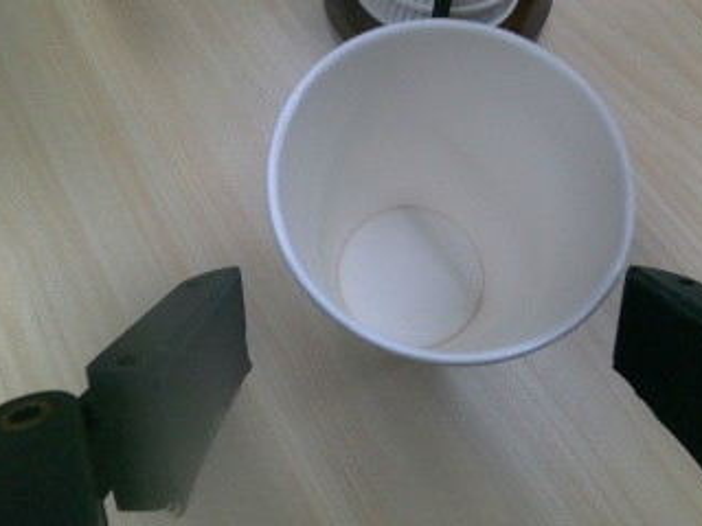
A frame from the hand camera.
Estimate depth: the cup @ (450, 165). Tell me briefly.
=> I'd estimate 0.156 m.
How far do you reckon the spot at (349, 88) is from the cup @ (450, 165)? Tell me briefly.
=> I'd say 0.052 m.
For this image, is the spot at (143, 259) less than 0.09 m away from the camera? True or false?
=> false
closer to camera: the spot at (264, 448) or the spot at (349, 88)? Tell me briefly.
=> It looks like the spot at (349, 88) is nearer.
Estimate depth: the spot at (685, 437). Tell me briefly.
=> Close to 0.076 m.
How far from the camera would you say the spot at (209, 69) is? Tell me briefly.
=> 0.215 m from the camera.
